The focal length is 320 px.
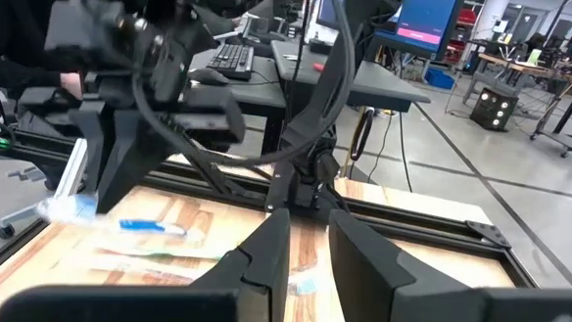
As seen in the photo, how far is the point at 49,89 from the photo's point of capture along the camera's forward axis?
260 millimetres

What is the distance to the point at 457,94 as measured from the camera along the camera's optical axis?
17.938ft

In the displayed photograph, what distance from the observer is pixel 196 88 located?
235mm

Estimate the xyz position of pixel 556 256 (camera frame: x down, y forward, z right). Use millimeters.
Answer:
(631, 2095, 1775)

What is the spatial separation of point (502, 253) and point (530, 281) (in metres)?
0.059

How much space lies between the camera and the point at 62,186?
1.552 ft

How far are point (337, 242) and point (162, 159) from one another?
20.9 centimetres

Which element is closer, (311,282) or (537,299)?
(537,299)

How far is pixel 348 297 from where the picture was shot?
8.3cm

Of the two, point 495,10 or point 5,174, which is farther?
point 495,10

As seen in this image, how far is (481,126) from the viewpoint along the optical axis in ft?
14.404

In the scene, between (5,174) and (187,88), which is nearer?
(187,88)

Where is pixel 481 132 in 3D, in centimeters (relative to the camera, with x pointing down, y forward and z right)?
(-36.8, 417.7, 254.2)

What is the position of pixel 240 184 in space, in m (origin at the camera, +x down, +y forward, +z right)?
(0.044, 0.593, -0.086)

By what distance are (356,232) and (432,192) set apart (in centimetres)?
273.6

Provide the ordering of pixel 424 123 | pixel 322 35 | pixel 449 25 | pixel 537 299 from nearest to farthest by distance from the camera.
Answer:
pixel 537 299 < pixel 449 25 < pixel 322 35 < pixel 424 123

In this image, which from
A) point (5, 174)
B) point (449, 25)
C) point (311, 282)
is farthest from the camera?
point (5, 174)

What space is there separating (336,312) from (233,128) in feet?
0.954

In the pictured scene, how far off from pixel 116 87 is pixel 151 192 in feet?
1.144

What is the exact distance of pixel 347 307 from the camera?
84 millimetres

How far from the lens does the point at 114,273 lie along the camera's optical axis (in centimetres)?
39.1

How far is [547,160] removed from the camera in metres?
3.676

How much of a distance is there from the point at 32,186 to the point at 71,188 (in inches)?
60.06
